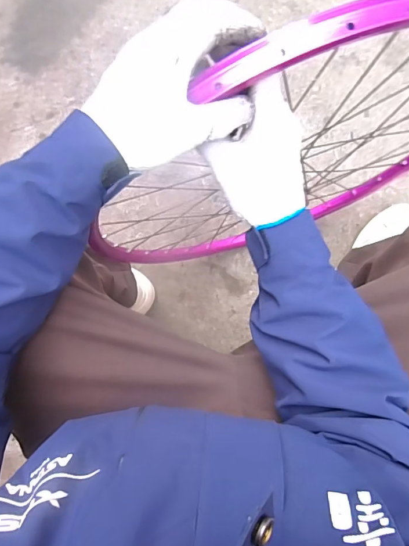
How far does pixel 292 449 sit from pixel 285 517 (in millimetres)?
50

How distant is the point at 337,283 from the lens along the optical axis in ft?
1.271

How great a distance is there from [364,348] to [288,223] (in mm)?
135

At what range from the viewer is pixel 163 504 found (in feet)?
0.694

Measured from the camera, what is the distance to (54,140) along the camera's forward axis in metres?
0.321

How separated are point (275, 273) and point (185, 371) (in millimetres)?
143

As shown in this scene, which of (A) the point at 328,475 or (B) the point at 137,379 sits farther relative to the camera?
(B) the point at 137,379

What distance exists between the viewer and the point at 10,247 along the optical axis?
310mm

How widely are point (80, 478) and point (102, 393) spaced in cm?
17.5

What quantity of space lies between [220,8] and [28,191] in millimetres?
204

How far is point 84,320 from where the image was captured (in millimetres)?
406

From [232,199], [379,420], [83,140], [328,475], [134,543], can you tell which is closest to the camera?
[134,543]

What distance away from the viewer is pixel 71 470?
0.239 m

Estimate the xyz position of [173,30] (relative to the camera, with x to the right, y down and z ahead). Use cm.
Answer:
(-2.5, -18.4, 33.3)

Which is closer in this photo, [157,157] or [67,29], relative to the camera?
[157,157]

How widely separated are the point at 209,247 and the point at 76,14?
587 mm

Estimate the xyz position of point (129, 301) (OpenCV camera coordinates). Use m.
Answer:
(-0.138, 0.056, 0.731)

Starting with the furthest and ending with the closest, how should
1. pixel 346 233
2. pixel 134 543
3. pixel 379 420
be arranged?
pixel 346 233 → pixel 379 420 → pixel 134 543

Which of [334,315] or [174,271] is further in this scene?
[174,271]

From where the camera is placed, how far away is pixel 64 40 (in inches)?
36.10

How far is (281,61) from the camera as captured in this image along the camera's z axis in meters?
0.342

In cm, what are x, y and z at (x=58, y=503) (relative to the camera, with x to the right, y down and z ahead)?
(-8.5, 13.5, 22.1)

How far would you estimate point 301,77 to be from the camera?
903 mm
